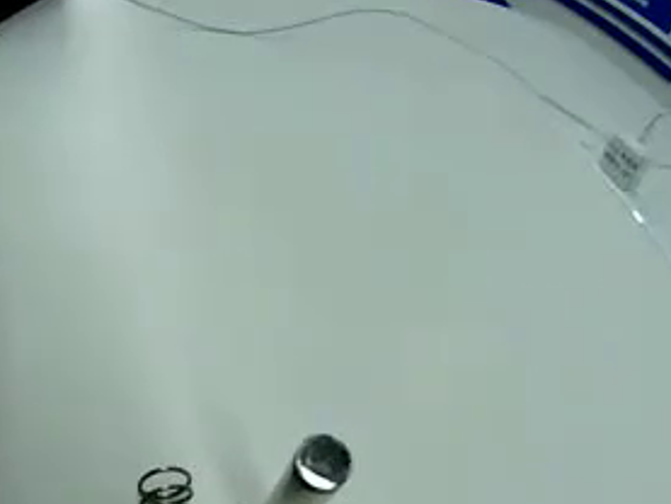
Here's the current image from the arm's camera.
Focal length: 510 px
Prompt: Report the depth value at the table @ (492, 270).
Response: 24.9 cm

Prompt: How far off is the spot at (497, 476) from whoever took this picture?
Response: 16.9 cm

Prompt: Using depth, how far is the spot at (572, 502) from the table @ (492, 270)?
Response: 11.6 cm

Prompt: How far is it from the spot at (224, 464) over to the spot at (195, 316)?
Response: 5.9 cm

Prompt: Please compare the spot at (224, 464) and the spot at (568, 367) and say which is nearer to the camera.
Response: The spot at (224, 464)

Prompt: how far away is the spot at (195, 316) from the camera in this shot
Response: 18.1 cm

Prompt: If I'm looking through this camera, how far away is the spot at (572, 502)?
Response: 17.0 cm

